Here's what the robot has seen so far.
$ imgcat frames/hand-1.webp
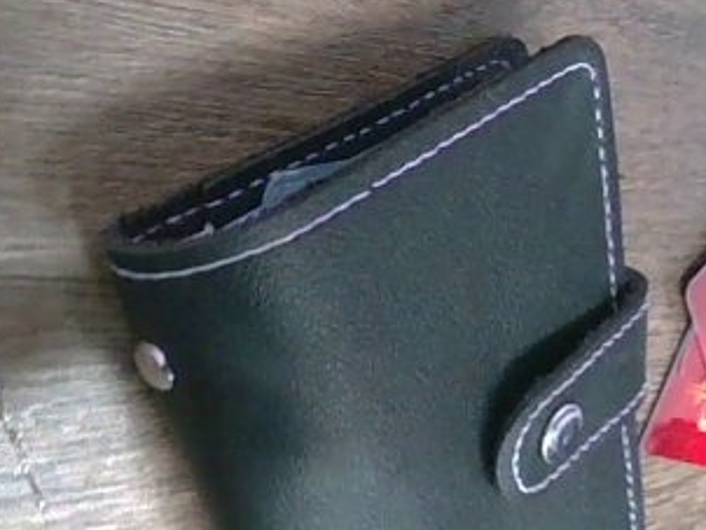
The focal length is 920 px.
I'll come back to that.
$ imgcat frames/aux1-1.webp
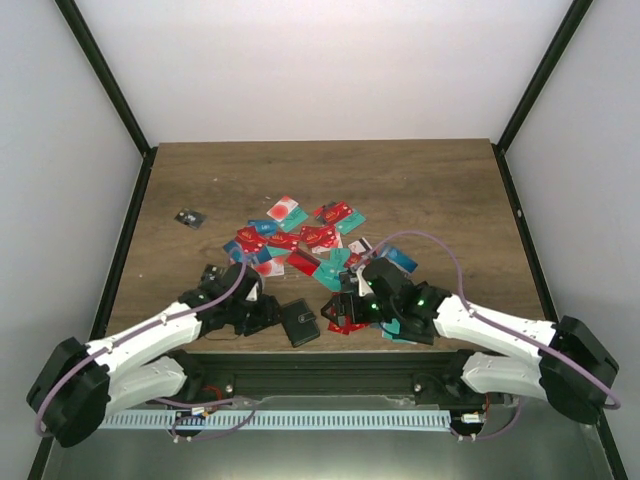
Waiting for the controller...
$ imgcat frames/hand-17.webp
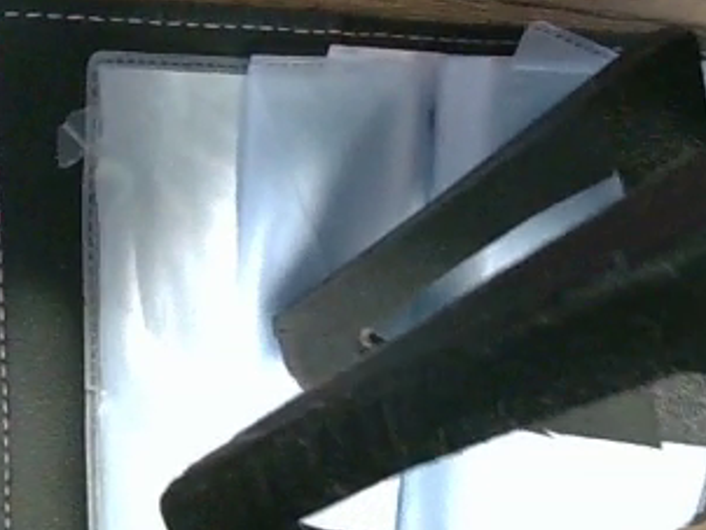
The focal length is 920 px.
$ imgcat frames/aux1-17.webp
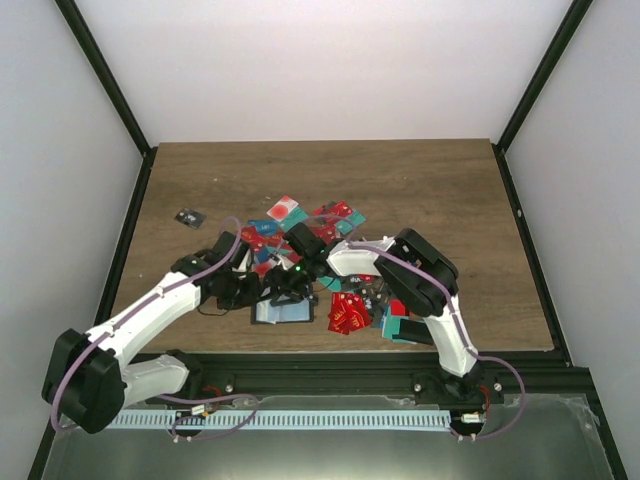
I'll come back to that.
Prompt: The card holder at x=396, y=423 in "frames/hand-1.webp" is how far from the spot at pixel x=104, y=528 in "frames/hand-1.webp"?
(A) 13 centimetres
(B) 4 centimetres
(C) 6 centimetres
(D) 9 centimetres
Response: (B)

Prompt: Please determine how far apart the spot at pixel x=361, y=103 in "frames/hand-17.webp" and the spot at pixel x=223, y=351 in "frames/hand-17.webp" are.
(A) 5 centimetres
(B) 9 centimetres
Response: (A)

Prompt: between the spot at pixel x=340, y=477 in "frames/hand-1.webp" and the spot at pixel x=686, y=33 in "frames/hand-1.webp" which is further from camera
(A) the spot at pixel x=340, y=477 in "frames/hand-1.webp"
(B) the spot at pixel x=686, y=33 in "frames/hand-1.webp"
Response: (B)

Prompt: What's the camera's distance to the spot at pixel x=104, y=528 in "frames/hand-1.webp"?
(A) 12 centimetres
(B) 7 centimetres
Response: (A)

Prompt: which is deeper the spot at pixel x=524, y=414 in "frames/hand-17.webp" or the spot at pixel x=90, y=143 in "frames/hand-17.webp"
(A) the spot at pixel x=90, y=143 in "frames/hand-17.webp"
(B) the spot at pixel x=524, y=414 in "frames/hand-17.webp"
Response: (A)

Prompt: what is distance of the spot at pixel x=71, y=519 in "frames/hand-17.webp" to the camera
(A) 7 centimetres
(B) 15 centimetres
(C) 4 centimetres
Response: (B)

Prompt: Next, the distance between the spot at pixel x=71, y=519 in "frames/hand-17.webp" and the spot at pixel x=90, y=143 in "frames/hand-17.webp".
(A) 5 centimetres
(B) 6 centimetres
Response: (B)

